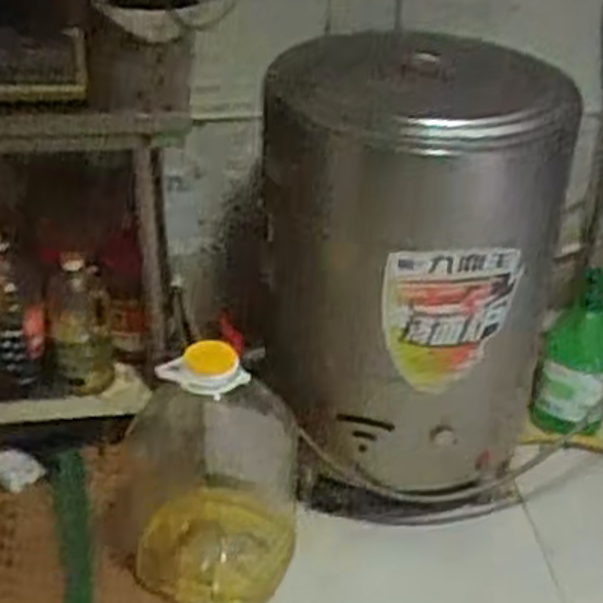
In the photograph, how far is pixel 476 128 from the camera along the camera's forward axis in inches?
58.68

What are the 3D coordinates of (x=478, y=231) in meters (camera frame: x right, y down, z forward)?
(0.300, -0.120, 1.699)

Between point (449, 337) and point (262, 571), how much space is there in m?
0.532

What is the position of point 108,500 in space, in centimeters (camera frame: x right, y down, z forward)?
(-34.6, 35.8, 182.5)

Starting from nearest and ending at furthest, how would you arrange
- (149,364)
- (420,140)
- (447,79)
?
(420,140) < (447,79) < (149,364)

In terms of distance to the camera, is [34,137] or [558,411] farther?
[558,411]

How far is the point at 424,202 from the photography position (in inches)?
61.85

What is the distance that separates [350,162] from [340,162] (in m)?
0.022

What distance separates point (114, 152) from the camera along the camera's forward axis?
5.091 ft

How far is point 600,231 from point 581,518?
618 mm

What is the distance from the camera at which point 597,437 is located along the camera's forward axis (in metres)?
2.046

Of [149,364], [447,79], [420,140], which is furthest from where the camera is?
[149,364]

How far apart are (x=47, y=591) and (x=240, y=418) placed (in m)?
0.440

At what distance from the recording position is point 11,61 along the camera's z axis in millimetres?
1403

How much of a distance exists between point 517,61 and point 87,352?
0.950 m

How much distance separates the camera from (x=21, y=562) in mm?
1802

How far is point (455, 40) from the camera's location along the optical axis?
1711 millimetres

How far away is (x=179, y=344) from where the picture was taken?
6.626 ft

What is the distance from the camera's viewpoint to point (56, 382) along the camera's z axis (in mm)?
1881

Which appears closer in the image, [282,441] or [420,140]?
[420,140]

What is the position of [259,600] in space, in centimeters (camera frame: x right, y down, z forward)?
(-7.1, 50.9, 170.9)

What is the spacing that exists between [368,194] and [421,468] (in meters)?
0.582

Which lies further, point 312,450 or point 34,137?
point 312,450
